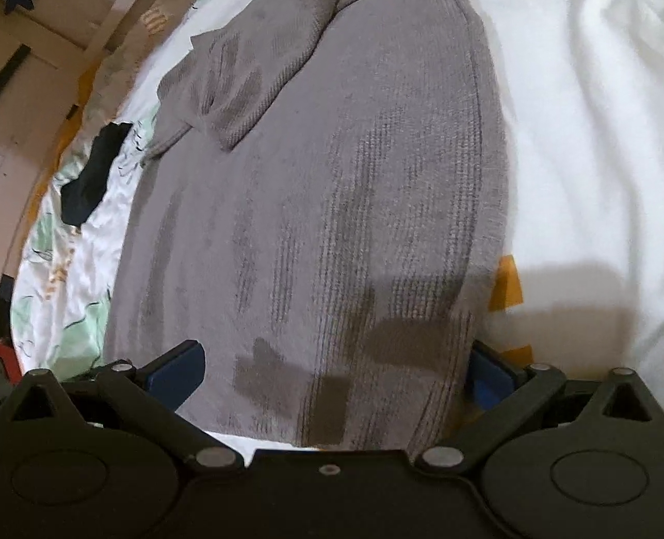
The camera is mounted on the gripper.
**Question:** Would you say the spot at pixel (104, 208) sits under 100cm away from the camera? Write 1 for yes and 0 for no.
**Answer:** 1

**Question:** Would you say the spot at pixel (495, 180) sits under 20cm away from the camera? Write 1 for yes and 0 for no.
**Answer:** 1

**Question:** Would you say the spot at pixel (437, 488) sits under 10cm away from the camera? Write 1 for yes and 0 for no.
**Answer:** 1

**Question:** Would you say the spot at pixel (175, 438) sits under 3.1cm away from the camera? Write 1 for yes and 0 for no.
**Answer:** 0

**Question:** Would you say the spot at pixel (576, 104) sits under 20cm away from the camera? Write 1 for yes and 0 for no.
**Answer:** 1

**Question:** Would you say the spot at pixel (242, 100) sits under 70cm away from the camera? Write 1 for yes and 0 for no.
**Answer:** 1

